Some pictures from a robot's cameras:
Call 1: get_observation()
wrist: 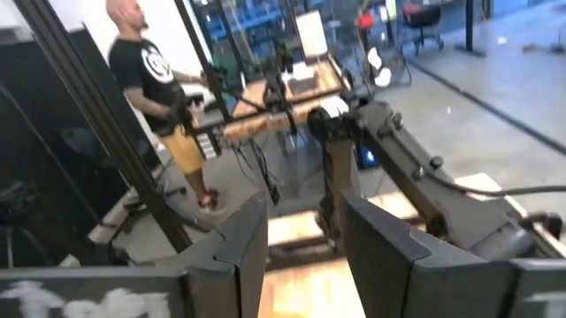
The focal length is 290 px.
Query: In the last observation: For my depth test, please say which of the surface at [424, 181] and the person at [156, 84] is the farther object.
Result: person at [156, 84]
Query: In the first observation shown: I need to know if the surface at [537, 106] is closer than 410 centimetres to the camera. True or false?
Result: true
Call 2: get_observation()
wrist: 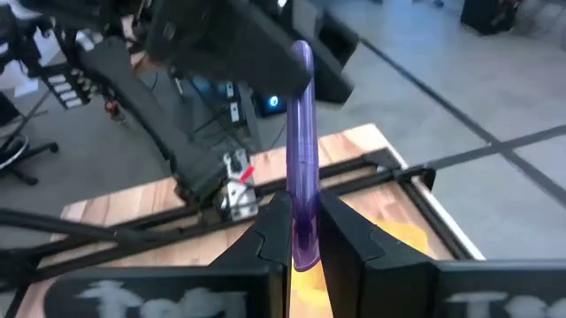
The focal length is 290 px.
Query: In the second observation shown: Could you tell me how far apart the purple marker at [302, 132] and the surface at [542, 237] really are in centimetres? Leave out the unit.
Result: 169
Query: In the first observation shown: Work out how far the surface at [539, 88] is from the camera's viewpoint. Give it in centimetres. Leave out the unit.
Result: 268
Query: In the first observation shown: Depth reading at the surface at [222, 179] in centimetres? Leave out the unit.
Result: 291
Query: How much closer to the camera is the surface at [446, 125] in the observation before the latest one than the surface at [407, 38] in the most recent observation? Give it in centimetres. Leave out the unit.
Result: 41
